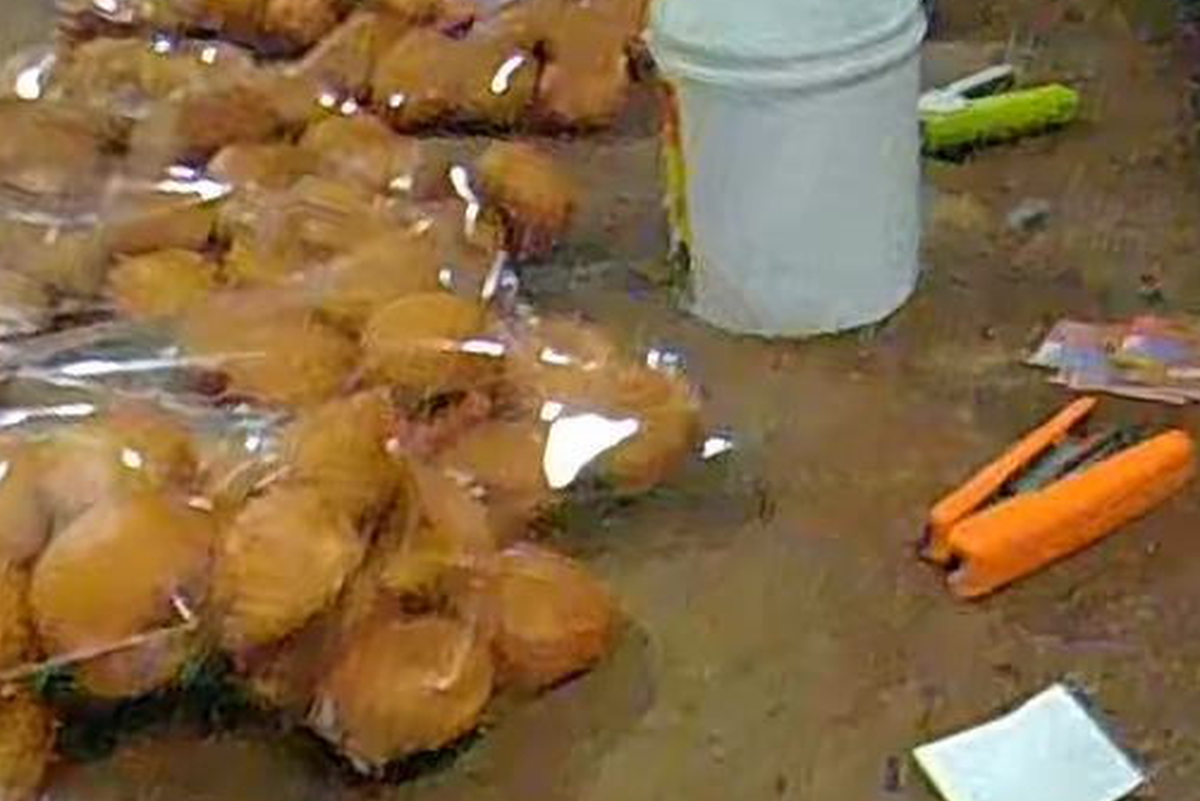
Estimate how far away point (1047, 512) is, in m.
0.52
